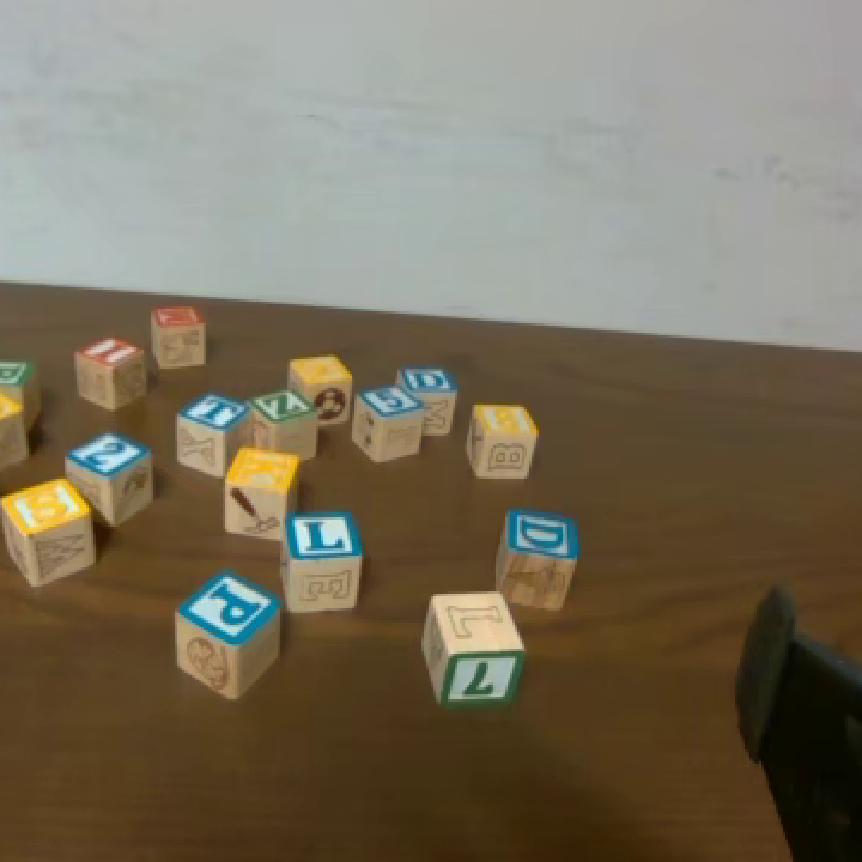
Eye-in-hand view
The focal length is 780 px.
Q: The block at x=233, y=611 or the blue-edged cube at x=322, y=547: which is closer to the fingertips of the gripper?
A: the block
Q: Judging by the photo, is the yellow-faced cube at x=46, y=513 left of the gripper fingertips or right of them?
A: left
